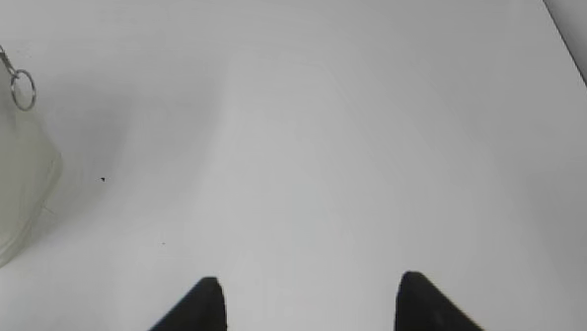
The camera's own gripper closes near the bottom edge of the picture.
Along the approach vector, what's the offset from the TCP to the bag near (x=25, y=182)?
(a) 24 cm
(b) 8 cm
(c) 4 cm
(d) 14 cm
a

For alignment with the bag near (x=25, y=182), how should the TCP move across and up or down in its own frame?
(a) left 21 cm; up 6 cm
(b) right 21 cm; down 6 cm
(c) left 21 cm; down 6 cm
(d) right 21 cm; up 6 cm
c

